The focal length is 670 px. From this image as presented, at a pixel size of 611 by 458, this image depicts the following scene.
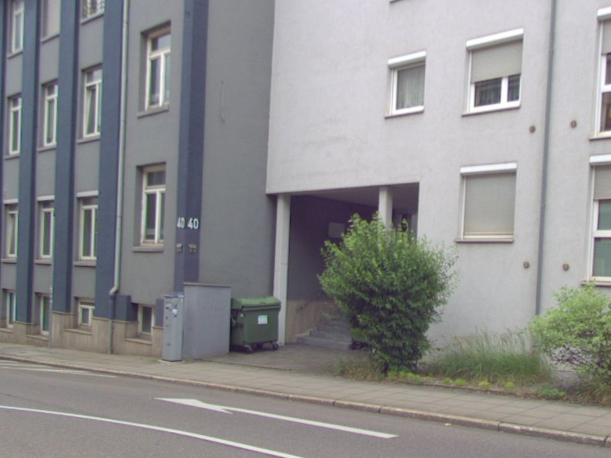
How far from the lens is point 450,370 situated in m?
12.2

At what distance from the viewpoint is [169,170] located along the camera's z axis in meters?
18.6

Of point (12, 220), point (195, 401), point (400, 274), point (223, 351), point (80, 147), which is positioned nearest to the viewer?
point (195, 401)

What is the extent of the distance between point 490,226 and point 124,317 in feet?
35.8

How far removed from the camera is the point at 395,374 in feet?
41.2

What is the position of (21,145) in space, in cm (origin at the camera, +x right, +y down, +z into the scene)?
(-1026, -287, 2599)

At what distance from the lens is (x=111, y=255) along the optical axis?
20378mm

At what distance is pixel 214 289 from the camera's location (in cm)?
1751

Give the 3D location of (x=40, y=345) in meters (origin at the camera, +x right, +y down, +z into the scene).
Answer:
(-8.91, 3.87, 23.44)

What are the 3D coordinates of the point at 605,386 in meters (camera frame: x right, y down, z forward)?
(4.60, 2.34, 9.78)

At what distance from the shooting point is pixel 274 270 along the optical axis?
1937cm

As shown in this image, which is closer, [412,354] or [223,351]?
[412,354]

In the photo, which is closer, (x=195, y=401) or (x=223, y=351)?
(x=195, y=401)

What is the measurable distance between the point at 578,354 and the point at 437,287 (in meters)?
3.41

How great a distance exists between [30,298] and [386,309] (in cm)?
1650

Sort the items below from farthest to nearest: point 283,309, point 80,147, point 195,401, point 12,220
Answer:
point 12,220 > point 80,147 > point 283,309 > point 195,401

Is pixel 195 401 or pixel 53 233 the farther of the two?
pixel 53 233

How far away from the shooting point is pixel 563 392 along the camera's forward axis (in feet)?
32.5

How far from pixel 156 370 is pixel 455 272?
7131mm

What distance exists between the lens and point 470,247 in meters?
14.3

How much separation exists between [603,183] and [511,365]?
12.8 ft

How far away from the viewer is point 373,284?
12457mm

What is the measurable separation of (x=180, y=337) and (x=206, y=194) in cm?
376
